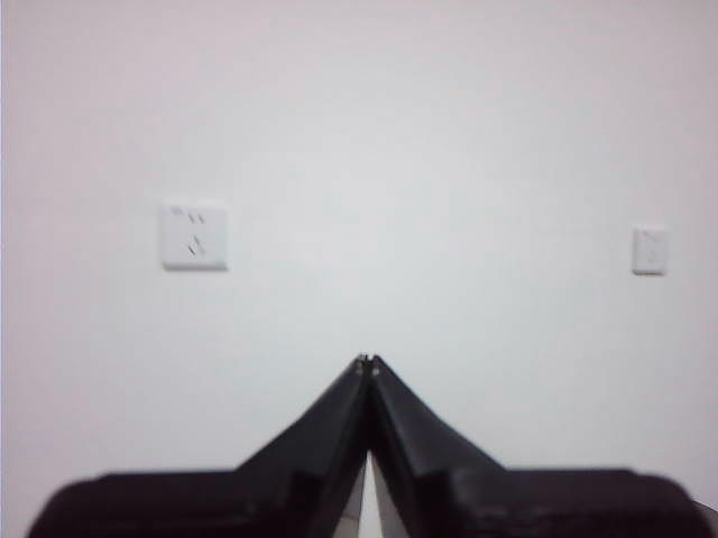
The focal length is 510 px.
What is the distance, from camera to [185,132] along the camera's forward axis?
0.686 meters

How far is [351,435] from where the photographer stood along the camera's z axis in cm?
9.3

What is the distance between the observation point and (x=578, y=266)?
0.915m

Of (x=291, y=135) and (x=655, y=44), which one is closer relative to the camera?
(x=291, y=135)

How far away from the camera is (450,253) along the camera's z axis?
83.0 cm

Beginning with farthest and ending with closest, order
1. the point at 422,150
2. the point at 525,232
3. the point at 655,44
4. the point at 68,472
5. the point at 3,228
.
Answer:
the point at 655,44
the point at 525,232
the point at 422,150
the point at 68,472
the point at 3,228

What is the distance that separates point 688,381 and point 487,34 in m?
0.771

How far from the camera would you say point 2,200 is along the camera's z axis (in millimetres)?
625

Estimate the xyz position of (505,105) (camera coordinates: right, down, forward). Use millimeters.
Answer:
(229, -272, 848)

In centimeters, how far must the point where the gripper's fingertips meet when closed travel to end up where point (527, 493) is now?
7.1

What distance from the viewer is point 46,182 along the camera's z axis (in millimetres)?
638

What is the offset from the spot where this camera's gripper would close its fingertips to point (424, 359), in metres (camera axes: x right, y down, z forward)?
(0.092, 0.116, 0.703)

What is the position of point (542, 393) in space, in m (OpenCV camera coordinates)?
(0.310, 0.221, 0.907)

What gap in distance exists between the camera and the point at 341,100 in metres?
0.755

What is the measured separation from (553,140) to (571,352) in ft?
1.239

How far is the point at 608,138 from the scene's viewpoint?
3.014 feet

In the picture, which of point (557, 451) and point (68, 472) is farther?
point (557, 451)

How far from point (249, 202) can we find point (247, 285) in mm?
118

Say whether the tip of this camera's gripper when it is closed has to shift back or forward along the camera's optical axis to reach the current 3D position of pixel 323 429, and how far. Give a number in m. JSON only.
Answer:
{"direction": "back", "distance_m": 0.032}

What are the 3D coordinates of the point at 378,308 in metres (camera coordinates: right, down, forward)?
(0.017, 0.062, 0.794)

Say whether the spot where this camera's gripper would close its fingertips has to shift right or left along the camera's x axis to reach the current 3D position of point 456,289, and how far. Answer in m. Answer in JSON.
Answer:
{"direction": "right", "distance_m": 0.145}

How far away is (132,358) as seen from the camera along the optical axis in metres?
0.682

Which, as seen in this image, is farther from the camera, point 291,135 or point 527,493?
point 291,135

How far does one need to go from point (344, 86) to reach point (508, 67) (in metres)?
0.288

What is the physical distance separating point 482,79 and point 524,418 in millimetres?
583

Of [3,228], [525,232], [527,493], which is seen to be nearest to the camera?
[527,493]

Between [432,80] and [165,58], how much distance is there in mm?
390
